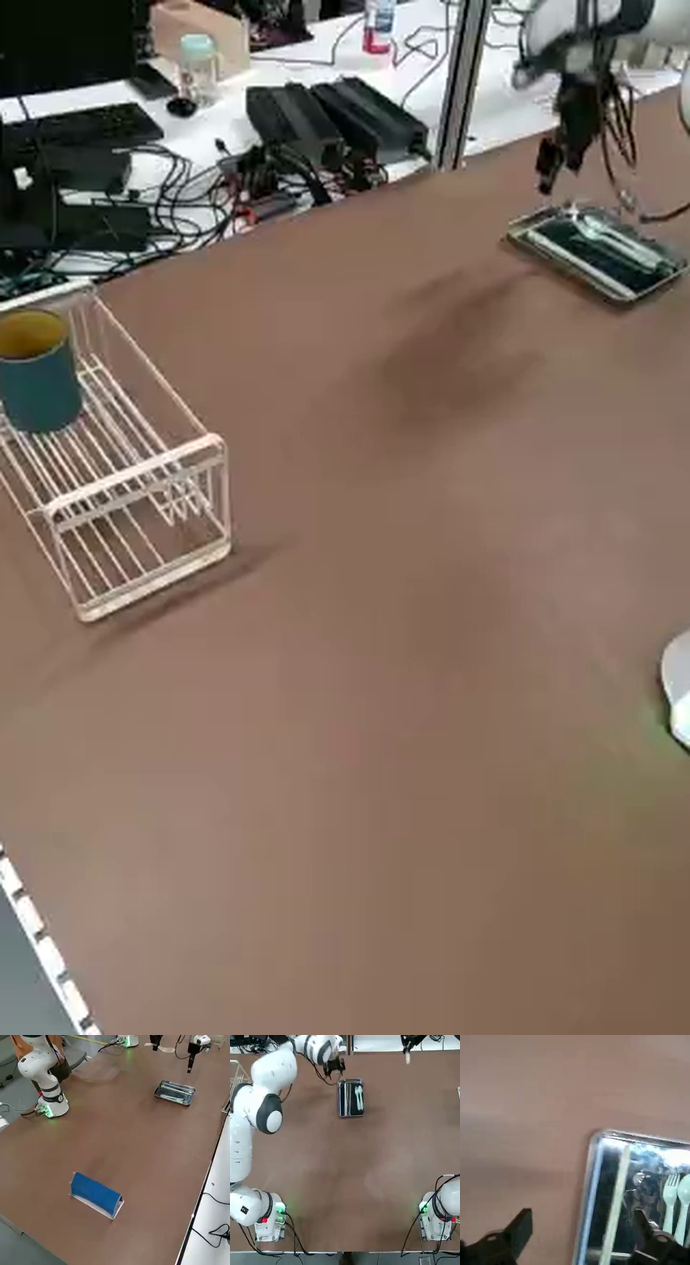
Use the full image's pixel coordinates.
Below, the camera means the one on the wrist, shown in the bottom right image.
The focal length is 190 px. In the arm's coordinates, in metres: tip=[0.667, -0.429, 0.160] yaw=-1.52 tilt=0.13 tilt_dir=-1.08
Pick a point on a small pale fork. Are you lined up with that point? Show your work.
Small pale fork: pixel (669, 1195)
Spot straight below the gripper: (579, 1175)
Offset right in the image: about 0.158 m
Offset up in the image: about -0.039 m
Image right, in the arm's axes = (cos(yaw), sin(yaw)) = (cos(-1.52), sin(-1.52)) = (0.051, -0.999)
Image up, in the arm's axes = (-sin(yaw), cos(yaw)) = (0.999, 0.051)
Move = offset right * image right + offset up * image up = 0.158 * (0.051, -0.999) + (-0.039) * (0.999, 0.051) = (-0.031, -0.160) m
Target = tip + move = (0.667, -0.429) + (-0.031, -0.160) = (0.636, -0.589) m
Distance to move = sqrt((-0.031)^2 + (-0.160)^2) = 0.163 m
Lined up (within 0.02 m)? 0.163 >= 0.02, so no
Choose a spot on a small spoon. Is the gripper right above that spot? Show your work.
Small spoon: pixel (686, 1192)
Spot straight below the gripper: (579, 1175)
Offset right in the image: about 0.187 m
Offset up in the image: about -0.033 m
Image right, in the arm's axes = (cos(yaw), sin(yaw)) = (cos(-1.52), sin(-1.52)) = (0.051, -0.999)
Image up, in the arm's axes = (-sin(yaw), cos(yaw)) = (0.999, 0.051)
Move = offset right * image right + offset up * image up = 0.187 * (0.051, -0.999) + (-0.033) * (0.999, 0.051) = (-0.023, -0.188) m
Target = tip + move = (0.667, -0.429) + (-0.023, -0.188) = (0.644, -0.617) m
Distance to move = sqrt((-0.023)^2 + (-0.188)^2) = 0.189 m
Lined up (within 0.02 m)? 0.189 >= 0.02, so no
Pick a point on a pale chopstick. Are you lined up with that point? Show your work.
Pale chopstick: pixel (615, 1198)
Spot straight below the gripper: (579, 1175)
Offset right in the image: about 0.061 m
Offset up in the image: about -0.040 m
Image right, in the arm's axes = (cos(yaw), sin(yaw)) = (cos(-1.52), sin(-1.52)) = (0.051, -0.999)
Image up, in the arm's axes = (-sin(yaw), cos(yaw)) = (0.999, 0.051)
Move = offset right * image right + offset up * image up = 0.061 * (0.051, -0.999) + (-0.040) * (0.999, 0.051) = (-0.037, -0.063) m
Target = tip + move = (0.667, -0.429) + (-0.037, -0.063) = (0.630, -0.492) m
Distance to move = sqrt((-0.037)^2 + (-0.063)^2) = 0.073 m
Lined up (within 0.02 m)? 0.073 >= 0.02, so no
